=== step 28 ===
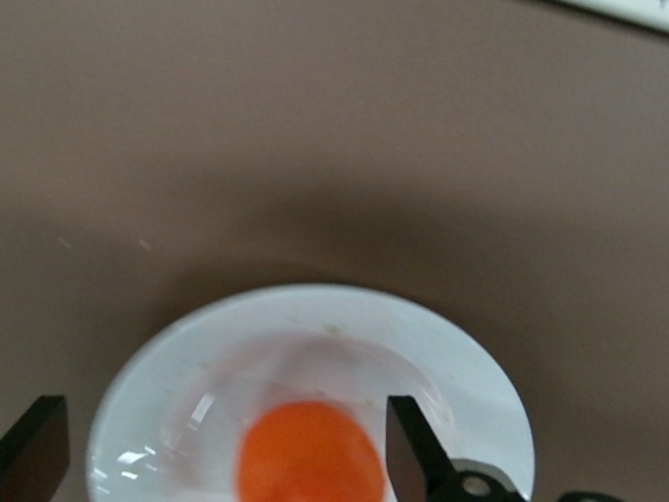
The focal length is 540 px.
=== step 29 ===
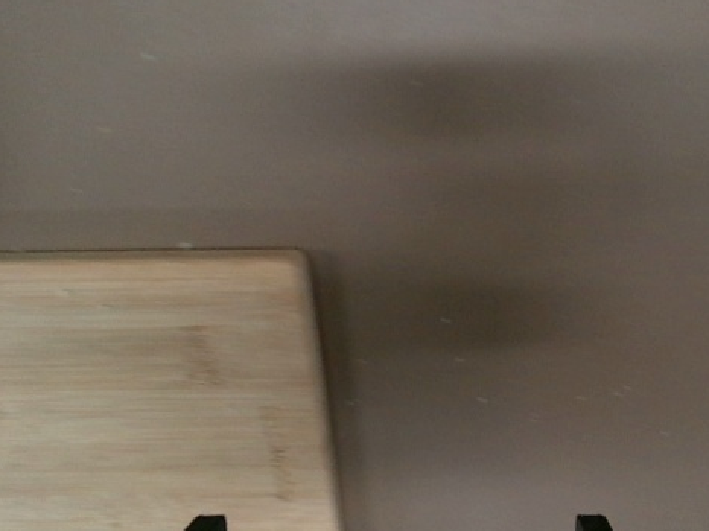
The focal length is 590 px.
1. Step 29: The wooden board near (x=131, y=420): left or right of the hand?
left
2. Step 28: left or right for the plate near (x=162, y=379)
left
